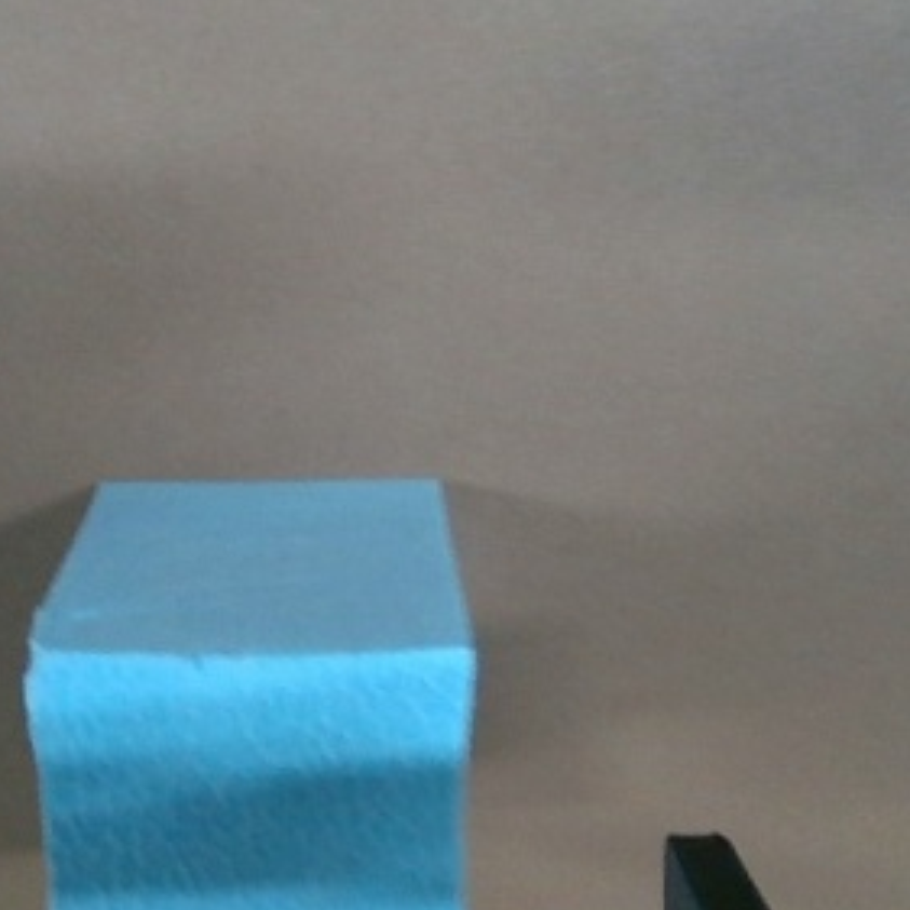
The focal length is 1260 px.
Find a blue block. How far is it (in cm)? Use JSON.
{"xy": [260, 739], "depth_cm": 14.7}
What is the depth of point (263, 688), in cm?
14.6
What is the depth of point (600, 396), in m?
0.213
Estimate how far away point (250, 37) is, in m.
0.193
